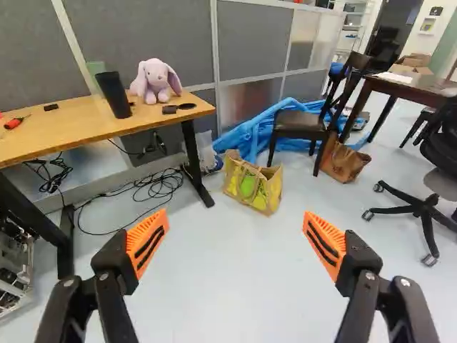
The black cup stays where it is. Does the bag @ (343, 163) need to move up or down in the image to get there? up
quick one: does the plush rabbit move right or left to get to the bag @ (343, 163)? right
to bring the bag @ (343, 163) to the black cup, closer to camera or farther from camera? closer
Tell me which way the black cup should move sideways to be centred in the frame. right
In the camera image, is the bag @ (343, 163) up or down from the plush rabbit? down
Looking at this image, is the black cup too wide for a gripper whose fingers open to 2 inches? yes
